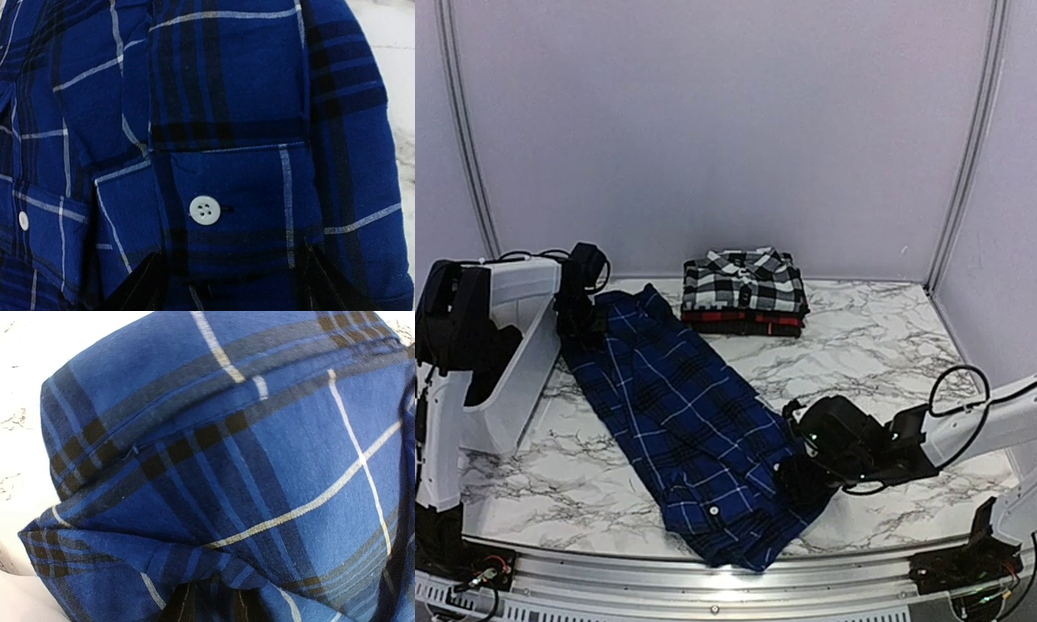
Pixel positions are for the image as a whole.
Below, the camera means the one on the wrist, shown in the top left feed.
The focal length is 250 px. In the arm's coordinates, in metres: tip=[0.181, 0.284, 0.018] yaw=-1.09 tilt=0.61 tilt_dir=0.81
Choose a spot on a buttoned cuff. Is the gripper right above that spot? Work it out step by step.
Buttoned cuff: at (233, 213)
Going straight down, the gripper lands at: (229, 264)
Offset right in the picture ≈ 0.003 m
Offset up in the picture ≈ 0.023 m
Picture right, in the arm's axes = (cos(yaw), sin(yaw)) = (cos(-1.09), sin(-1.09)) = (0.462, -0.887)
Picture up, in the arm's axes = (-sin(yaw), cos(yaw)) = (0.887, 0.462)
Move = offset right * picture right + offset up * picture up = 0.003 * (0.462, -0.887) + 0.023 * (0.887, 0.462) = (0.022, 0.008) m
New position = tip + move = (0.181, 0.284) + (0.022, 0.008) = (0.203, 0.292) m
Distance to move = sqrt(0.022^2 + 0.008^2) = 0.023 m
Lined up (within 0.02 m)? 0.023 >= 0.02, so no
